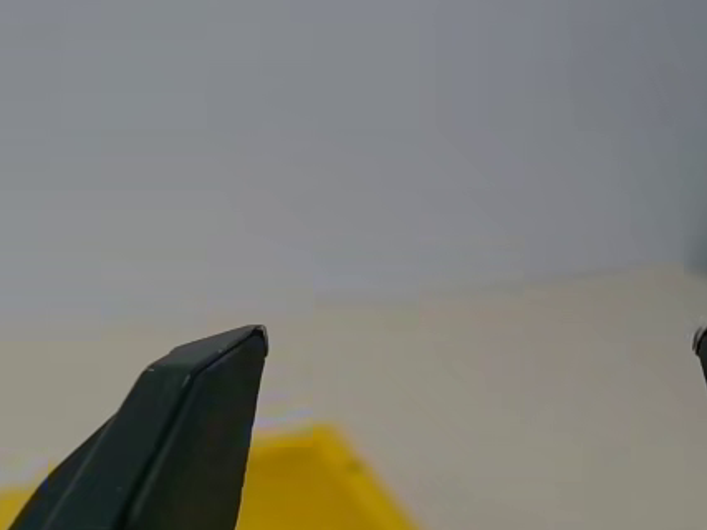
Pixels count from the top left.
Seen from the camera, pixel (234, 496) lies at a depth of 8.6 cm.
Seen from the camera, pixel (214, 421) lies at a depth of 7.8 cm.
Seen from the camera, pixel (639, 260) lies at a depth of 72.0 cm.
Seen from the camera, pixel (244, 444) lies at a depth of 9.2 cm.
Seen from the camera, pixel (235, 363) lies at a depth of 8.8 cm.
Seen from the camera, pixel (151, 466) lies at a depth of 6.4 cm.
